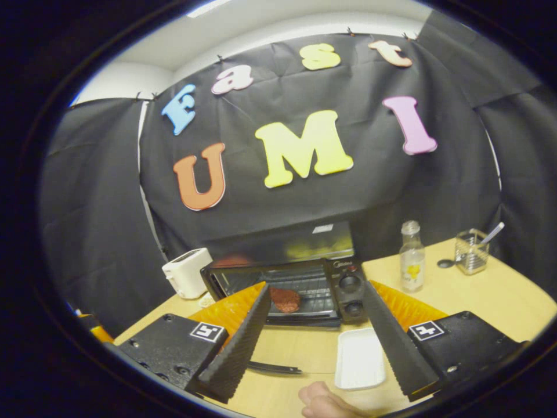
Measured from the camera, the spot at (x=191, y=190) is 82.4 centimetres away.
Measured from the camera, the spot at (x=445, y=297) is 23.6 centimetres away.
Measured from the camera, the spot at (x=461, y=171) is 46.7 centimetres away.
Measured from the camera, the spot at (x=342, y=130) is 64.0 centimetres away.
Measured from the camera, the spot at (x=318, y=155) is 67.7 centimetres away.
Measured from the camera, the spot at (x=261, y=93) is 72.2 centimetres away.
